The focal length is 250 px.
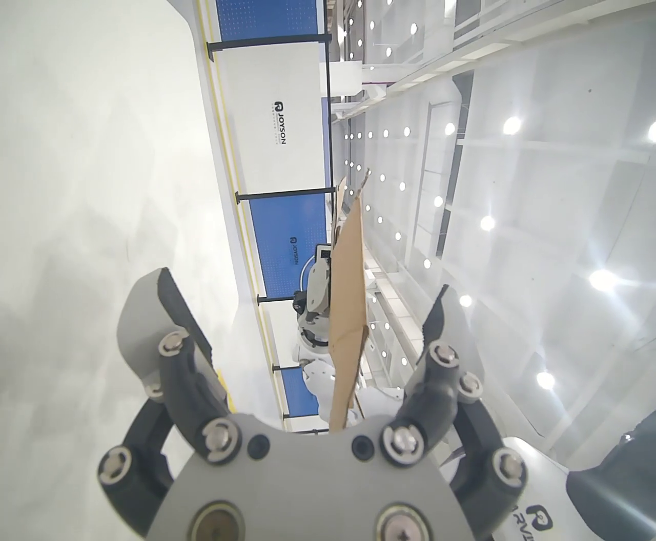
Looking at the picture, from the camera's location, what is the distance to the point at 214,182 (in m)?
0.513

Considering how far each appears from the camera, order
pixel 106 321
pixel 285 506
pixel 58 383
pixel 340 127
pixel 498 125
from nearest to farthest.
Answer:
1. pixel 285 506
2. pixel 58 383
3. pixel 106 321
4. pixel 498 125
5. pixel 340 127

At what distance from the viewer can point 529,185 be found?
3.357 m

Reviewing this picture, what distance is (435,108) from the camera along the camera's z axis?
4838mm

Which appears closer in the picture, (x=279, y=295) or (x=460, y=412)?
(x=460, y=412)

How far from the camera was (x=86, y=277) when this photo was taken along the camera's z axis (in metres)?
0.192

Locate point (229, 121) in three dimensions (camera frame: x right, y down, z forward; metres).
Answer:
(-0.896, -1.638, 2.557)

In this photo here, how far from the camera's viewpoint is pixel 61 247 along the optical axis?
0.170m

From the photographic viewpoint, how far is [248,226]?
3.134 meters

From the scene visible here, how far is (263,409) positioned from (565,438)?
4356mm

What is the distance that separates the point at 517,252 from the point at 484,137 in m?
1.976

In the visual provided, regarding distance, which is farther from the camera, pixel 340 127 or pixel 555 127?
pixel 340 127

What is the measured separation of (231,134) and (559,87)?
4.069 m

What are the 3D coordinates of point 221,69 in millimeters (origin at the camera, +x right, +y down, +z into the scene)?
(-910, -2044, 2325)

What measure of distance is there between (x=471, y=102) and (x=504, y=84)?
2.089 feet

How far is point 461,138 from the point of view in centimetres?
448.9

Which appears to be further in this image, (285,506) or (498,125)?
(498,125)

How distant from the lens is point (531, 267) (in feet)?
11.491

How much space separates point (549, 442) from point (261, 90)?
6.129m

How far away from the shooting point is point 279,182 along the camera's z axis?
2.843m

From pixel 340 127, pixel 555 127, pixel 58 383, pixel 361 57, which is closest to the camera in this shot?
pixel 58 383

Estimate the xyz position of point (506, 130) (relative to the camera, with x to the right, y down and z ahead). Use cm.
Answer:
(292.8, -220.2, 352.3)

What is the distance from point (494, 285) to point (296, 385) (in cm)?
386.7
